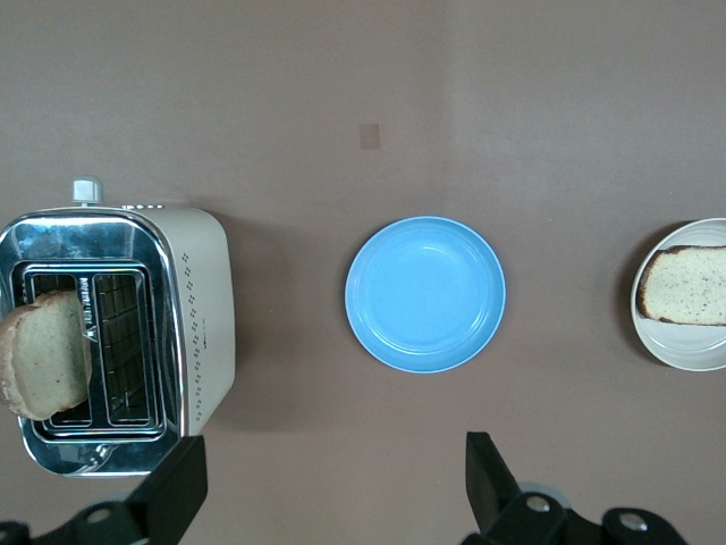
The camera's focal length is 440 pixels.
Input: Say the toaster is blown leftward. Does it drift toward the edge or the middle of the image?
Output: the edge
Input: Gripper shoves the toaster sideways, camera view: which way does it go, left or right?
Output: left
